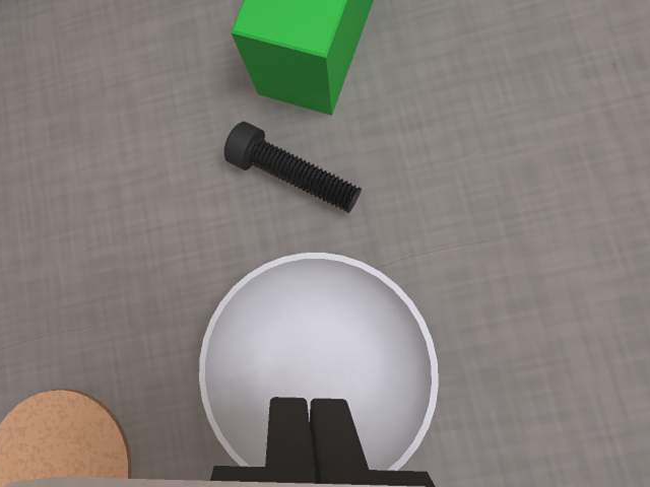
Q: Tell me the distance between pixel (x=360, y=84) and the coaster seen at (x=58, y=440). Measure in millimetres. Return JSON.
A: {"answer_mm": 267}
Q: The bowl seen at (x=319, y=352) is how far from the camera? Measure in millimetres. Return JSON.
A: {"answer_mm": 246}
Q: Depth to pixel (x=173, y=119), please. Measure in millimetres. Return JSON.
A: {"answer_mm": 273}
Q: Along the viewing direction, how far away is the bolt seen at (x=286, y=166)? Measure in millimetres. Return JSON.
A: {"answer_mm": 246}
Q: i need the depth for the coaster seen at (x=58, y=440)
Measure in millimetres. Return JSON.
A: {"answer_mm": 247}
